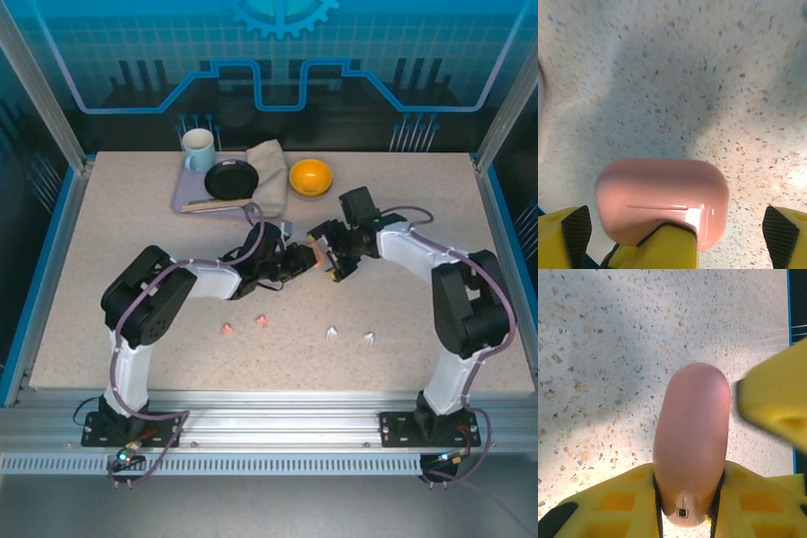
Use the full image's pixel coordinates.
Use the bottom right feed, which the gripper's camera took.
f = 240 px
<question>Looking at the salmon-pink charging case located at (693, 432), how wide is it, in cm? Roughly is fine.</question>
<answer>2</answer>
<question>What is the longest dimension of the salmon-pink charging case located at (693, 432), in cm? Roughly is fine.</question>
<answer>5</answer>
